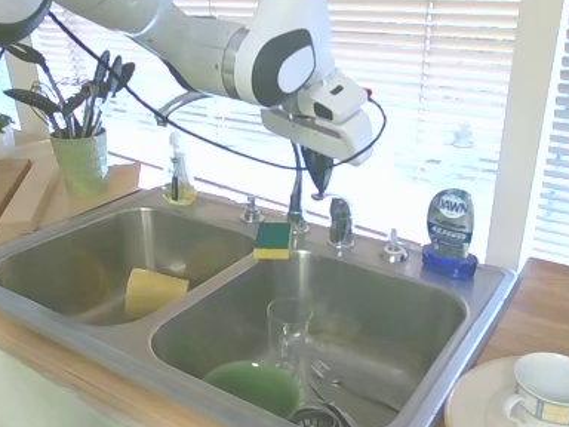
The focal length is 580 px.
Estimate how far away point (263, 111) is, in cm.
90.0
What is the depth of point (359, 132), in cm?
78.0
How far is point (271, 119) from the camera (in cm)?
89.4
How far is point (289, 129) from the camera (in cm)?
87.5
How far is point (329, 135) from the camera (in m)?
0.814
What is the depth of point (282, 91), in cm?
68.6
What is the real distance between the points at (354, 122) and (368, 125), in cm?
2.3
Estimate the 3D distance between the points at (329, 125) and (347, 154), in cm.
5.2
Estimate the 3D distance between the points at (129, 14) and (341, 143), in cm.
37.5
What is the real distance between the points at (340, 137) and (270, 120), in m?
0.147
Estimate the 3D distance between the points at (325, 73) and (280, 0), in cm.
11.8
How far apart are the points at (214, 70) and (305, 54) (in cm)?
11.2
